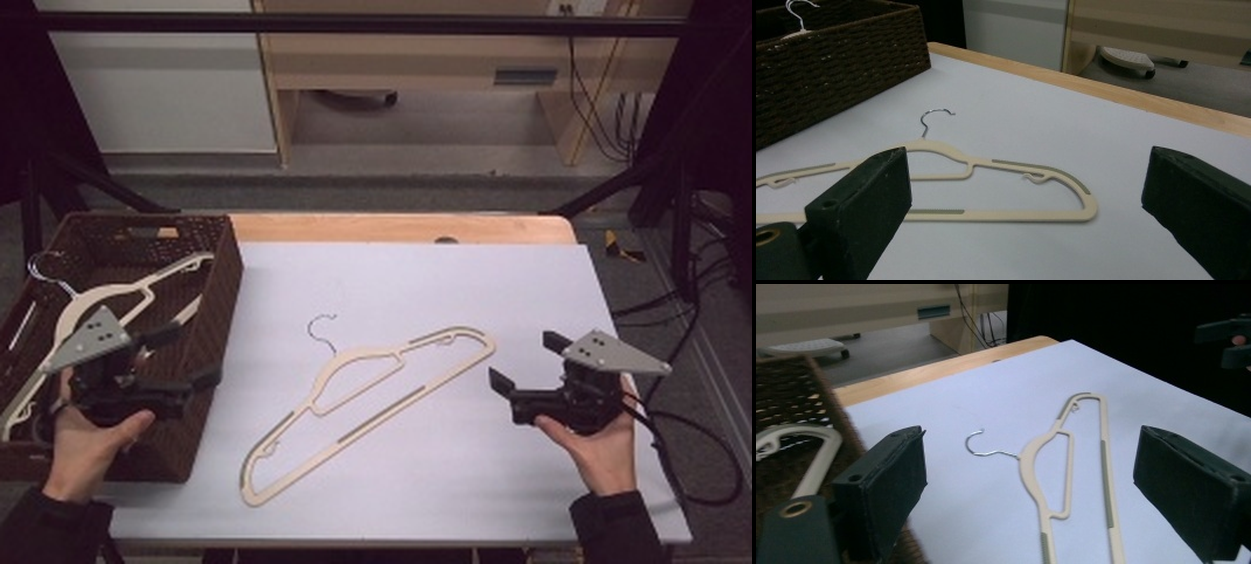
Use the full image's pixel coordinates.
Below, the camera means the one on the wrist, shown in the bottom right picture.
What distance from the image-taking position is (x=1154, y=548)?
0.878 ft

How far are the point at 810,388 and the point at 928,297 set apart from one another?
52.37 inches

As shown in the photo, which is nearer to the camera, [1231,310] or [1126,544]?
[1126,544]

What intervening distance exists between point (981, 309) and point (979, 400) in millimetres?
1431

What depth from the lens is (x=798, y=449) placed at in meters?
0.31

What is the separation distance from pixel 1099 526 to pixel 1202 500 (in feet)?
0.79

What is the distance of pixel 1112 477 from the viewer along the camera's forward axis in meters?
0.34

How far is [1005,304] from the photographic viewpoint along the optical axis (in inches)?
69.74

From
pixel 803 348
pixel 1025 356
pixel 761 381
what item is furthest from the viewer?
pixel 803 348

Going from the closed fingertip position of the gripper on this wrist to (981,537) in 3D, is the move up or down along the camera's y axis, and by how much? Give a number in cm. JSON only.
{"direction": "down", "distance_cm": 10.9}

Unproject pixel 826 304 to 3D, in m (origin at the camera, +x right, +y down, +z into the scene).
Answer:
(-0.803, -0.543, 1.138)

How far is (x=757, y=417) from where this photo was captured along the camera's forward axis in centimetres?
27.4

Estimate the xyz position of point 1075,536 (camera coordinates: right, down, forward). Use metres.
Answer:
(0.076, 0.120, 0.270)

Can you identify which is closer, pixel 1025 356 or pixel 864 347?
pixel 1025 356

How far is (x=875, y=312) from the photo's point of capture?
4.231 ft

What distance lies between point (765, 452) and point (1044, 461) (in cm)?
31.9

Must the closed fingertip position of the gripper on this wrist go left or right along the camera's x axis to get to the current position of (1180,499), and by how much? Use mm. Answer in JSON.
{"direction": "right", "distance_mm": 42}

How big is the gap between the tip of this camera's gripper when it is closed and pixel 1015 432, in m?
0.28

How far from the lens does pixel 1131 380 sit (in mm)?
562

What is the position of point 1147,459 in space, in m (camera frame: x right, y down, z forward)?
(0.050, 0.012, 0.087)

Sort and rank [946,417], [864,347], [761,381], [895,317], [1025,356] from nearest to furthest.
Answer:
[761,381]
[946,417]
[1025,356]
[895,317]
[864,347]

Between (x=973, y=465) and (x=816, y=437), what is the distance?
204 millimetres

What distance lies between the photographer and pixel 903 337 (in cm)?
203.2

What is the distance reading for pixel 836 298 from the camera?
3.781 ft

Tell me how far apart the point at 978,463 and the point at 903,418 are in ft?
0.48

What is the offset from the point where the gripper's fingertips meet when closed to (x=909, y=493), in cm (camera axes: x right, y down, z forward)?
(-4.0, 1.5, -3.2)

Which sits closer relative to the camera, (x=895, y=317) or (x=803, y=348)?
(x=895, y=317)
